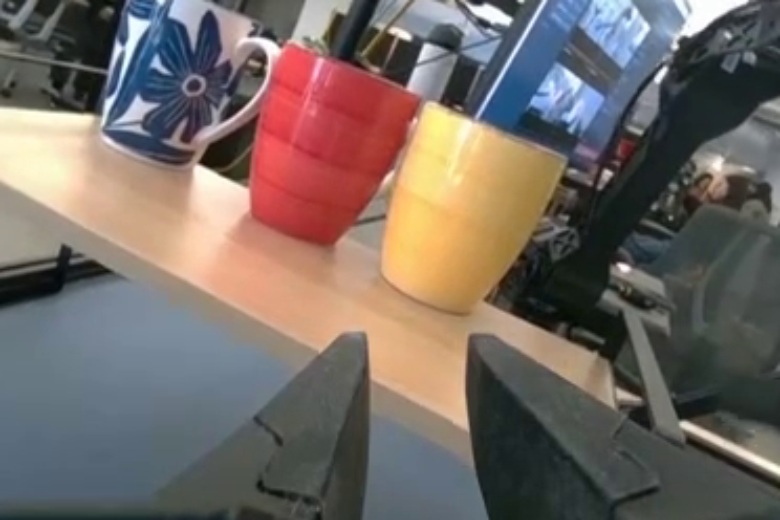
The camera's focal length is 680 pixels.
If this photo were printed on thin paper and viewed from the front, which side would the blue-flowered mug at column 187, row 40 be on, right or left?
left
To push the red mug at column 336, row 112 away from the blue-flowered mug at column 187, row 40, which side of the red mug at column 336, row 112 does my hand go on, right or left, from the camera's view?
left
